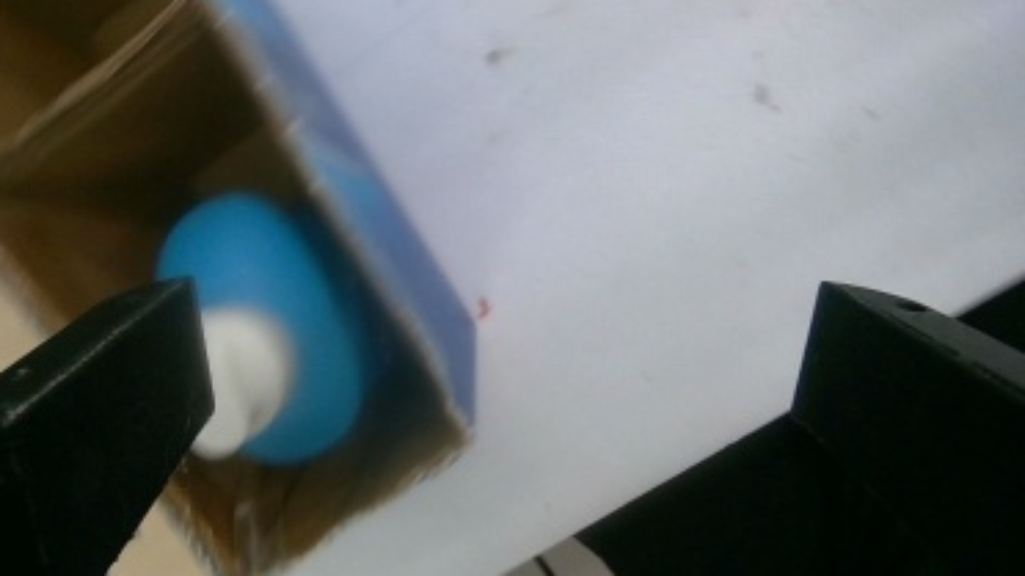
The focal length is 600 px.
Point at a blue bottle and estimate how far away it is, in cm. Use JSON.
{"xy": [293, 354], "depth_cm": 15.9}
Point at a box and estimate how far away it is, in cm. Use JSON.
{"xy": [95, 92], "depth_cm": 17.4}
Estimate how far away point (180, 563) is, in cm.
38.7
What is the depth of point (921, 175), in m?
0.32
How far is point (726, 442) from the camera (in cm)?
34.0
